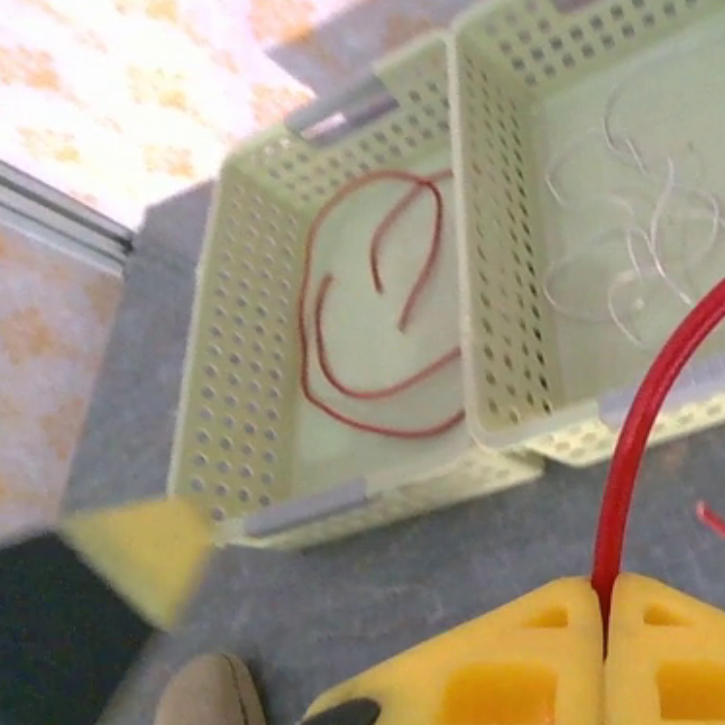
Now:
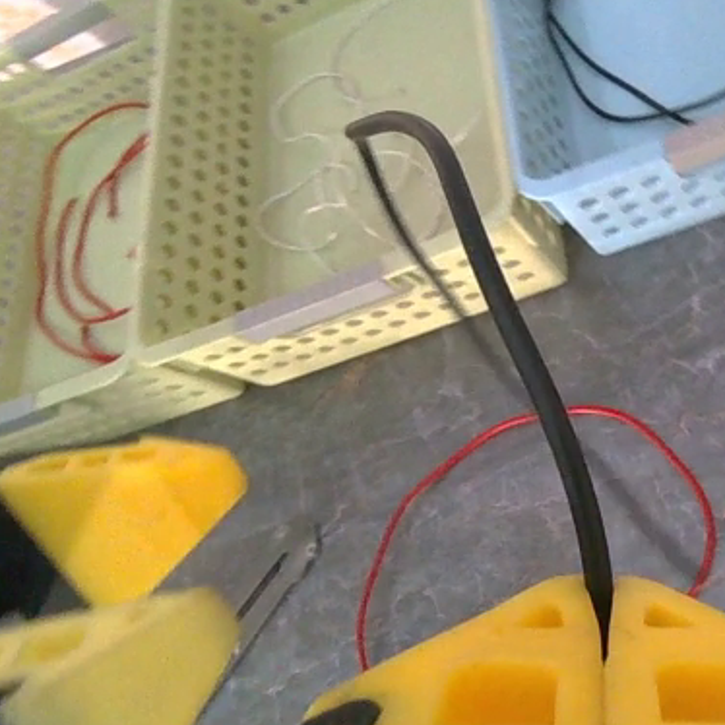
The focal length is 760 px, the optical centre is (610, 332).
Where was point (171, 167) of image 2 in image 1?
[478, 236]
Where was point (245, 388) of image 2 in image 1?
[545, 468]
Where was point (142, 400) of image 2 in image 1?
[450, 482]
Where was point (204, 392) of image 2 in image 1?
[508, 473]
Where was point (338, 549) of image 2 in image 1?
hidden
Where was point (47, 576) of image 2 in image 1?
out of view
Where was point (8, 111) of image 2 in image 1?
[271, 186]
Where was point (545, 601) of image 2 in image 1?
on the gripper
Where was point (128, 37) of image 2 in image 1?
[395, 108]
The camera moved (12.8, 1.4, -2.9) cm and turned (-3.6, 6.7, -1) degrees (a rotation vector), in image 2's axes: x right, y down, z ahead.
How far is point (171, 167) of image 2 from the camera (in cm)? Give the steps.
Match in image 1: (478, 236)
Lens distortion: small
With the camera's turn undone = (478, 236) rotated by (3.6, -6.7, 1) degrees = (384, 180)
Parallax in x = 384 − 171 = 213 px
Pixels from centre = 384 − 610 = -226 px
Depth = (focal length × move right − pixels from centre × move ahead) / parallax = (760 × 12.8 − (-226) × (-2.9)) / 213 = (9728 − 655.4) / 213 = 9072.6 / 213 = 42.6 cm
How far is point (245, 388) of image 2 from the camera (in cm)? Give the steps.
Match in image 1: (545, 468)
Lens distortion: small
With the camera's turn undone = (545, 468) rotated by (3.6, -6.7, 1) degrees = (453, 419)
Parallax in x = 453 − 245 = 208 px
Pixels from centre = 453 − 610 = -157 px
Depth = (focal length × move right − pixels from centre × move ahead) / parallax = (760 × 12.8 − (-157) × (-2.9)) / 208 = (9728 − 455.3) / 208 = 9272.7 / 208 = 44.6 cm
